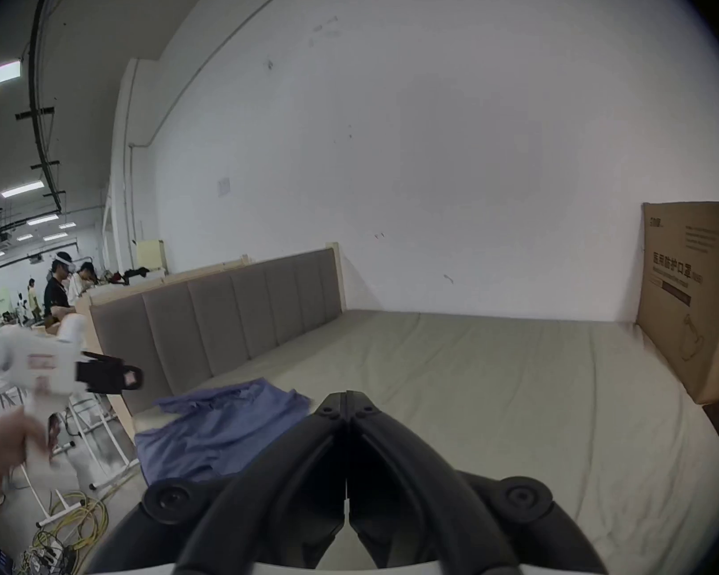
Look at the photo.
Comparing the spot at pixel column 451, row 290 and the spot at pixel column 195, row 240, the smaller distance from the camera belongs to the spot at pixel column 451, row 290.
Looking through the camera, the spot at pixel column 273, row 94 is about 4.4 feet away.
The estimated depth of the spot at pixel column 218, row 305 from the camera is 2.5 feet.
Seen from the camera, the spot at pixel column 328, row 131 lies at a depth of 4.0 feet.
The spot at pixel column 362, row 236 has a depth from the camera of 4.2 feet.
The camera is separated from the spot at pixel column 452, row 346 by 2.6 feet.
